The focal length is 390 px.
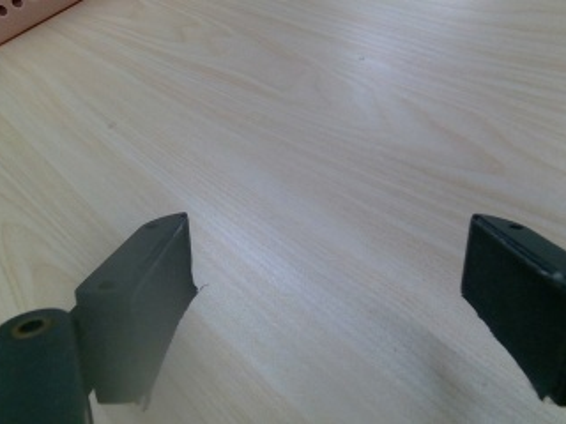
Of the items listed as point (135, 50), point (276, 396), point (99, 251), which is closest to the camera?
point (276, 396)

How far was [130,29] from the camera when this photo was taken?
32.2 centimetres

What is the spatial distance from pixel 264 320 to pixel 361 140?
0.338ft

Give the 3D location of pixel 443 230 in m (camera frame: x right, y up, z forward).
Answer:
(0.066, -0.008, 0.157)

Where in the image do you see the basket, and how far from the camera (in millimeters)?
(2, 18), 343 millimeters

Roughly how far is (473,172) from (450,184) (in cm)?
1.3

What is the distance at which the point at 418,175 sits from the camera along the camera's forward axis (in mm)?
176

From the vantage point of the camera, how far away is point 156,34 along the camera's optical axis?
0.307 meters

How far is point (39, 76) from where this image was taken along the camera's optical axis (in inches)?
11.97

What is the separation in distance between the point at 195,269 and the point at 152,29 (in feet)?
0.774

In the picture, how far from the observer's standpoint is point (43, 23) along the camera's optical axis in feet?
1.194

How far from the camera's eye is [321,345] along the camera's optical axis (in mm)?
140

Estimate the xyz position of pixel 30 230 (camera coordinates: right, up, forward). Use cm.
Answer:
(-13.2, -1.0, 20.4)

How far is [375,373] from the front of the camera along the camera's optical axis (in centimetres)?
13.0

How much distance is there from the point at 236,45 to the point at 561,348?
0.266 m

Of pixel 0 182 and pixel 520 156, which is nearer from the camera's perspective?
pixel 520 156

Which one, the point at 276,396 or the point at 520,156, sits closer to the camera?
the point at 276,396

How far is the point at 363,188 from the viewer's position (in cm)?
17.8
